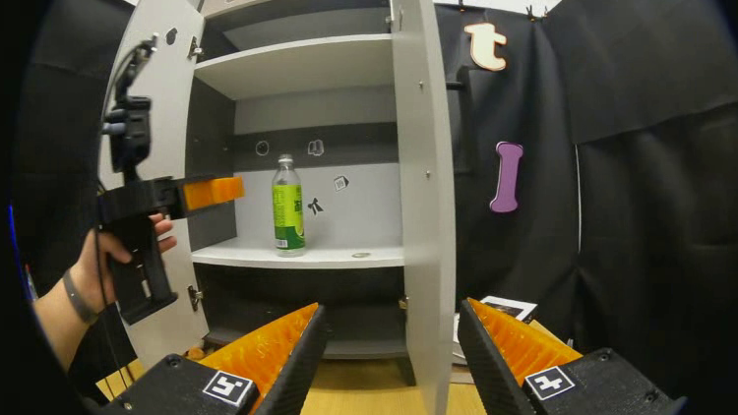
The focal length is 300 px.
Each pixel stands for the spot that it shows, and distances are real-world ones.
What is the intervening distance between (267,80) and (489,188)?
0.826m

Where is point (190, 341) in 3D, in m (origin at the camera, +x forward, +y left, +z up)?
(0.508, 0.413, -0.347)

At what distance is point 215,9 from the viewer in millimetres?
484

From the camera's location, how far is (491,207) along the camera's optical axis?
100.8cm

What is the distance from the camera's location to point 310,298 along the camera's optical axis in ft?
2.641

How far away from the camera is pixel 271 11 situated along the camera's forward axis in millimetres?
535

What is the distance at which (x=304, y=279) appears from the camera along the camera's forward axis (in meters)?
0.804

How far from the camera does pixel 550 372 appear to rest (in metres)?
0.066

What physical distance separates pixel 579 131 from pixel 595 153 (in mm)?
141

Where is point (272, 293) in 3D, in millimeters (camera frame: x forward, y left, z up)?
(813, 288, -288)

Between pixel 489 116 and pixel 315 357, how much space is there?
109.2 centimetres

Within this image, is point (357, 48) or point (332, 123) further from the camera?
point (332, 123)

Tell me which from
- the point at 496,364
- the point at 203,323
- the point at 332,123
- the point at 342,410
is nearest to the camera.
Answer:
the point at 496,364

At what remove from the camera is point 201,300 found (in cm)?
60.0

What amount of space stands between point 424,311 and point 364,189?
20.12 inches

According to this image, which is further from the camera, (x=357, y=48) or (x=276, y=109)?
(x=276, y=109)

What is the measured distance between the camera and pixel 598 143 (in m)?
0.827

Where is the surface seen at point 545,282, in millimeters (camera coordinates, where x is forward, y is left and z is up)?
(1012, -712, -351)

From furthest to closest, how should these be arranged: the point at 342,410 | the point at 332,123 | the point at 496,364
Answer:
the point at 332,123 > the point at 342,410 > the point at 496,364

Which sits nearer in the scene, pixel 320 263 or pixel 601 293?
pixel 320 263

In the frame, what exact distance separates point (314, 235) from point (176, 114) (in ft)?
1.680

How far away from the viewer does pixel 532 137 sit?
98.8 cm

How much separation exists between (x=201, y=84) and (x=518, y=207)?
1115 mm
